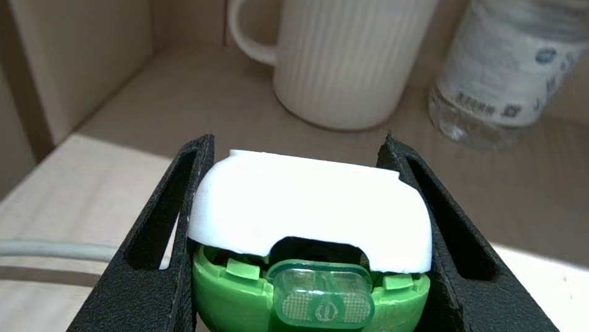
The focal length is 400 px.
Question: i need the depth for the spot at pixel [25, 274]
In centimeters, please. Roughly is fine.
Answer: Seen from the camera, the spot at pixel [25, 274] lies at a depth of 16 cm.

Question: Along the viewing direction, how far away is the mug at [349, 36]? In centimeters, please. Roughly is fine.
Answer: Measured from the camera, the mug at [349, 36] is 23 cm away.

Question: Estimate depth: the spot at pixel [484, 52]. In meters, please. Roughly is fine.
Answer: Relative to the camera, the spot at pixel [484, 52] sits at a depth of 0.25 m.

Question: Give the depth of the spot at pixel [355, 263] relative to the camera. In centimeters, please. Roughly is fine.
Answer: The spot at pixel [355, 263] appears at a camera distance of 7 cm.

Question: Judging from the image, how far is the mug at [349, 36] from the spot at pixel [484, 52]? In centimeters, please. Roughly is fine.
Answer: The Euclidean distance from the mug at [349, 36] to the spot at pixel [484, 52] measures 8 cm.

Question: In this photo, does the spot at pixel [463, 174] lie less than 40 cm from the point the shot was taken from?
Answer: yes

